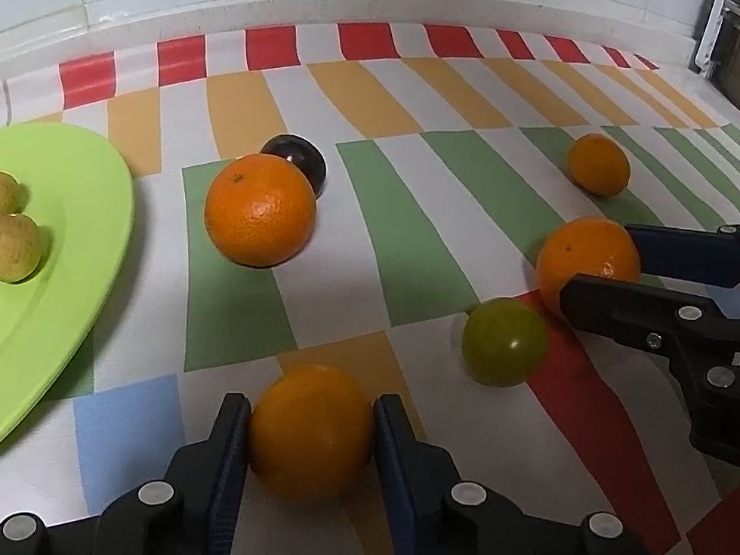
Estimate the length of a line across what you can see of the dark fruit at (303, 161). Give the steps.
True span ≈ 2.8 cm
Endpoints: (273, 138), (325, 178)
Apparent span = sqrt((325 - 273)^2 + (178 - 138)^2) = 66 px
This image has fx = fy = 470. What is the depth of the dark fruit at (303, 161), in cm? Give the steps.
Distance = focal length * true span / apparent span = 470 * 2.8 / 66 = 19.9 cm
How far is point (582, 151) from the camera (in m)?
0.202
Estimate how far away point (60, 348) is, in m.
0.127
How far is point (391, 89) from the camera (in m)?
0.276
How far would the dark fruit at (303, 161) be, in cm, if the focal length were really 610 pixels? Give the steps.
Distance = focal length * true span / apparent span = 610 * 2.8 / 66 = 25.9 cm
